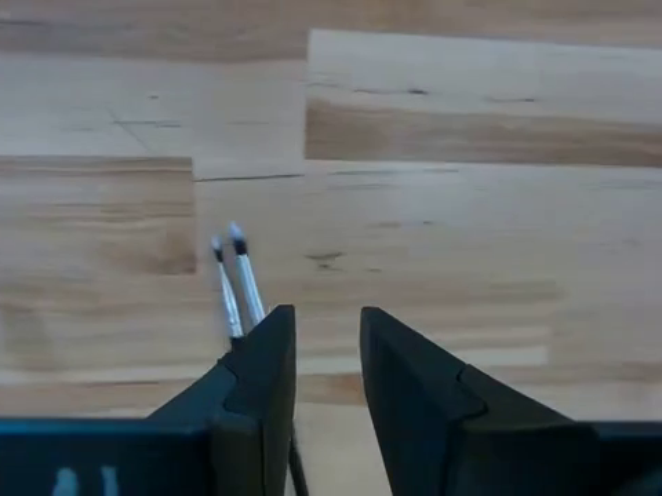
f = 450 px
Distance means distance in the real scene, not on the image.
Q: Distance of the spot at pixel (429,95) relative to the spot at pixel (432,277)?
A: 7 cm.
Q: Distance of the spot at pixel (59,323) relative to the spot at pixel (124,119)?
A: 8 cm.
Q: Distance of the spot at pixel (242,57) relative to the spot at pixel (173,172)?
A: 5 cm.
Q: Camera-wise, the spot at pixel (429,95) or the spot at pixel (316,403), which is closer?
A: The spot at pixel (429,95).
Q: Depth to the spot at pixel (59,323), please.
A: 17 cm.
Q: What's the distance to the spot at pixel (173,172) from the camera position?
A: 16 cm.
